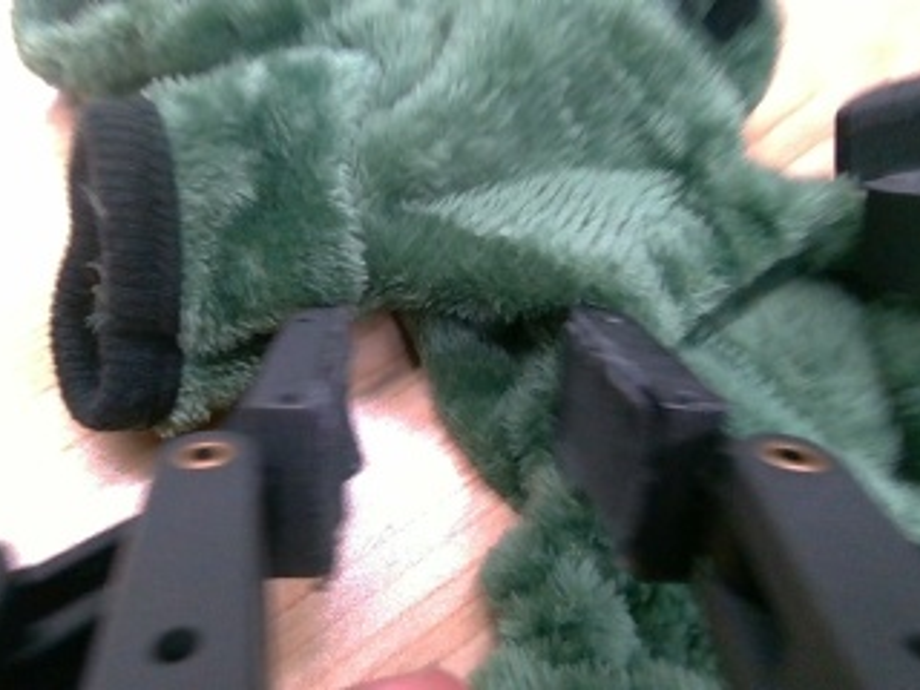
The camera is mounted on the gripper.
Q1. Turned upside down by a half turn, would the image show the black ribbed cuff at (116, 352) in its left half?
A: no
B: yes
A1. A: no

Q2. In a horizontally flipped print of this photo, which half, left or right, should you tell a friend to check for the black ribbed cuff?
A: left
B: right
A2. B: right

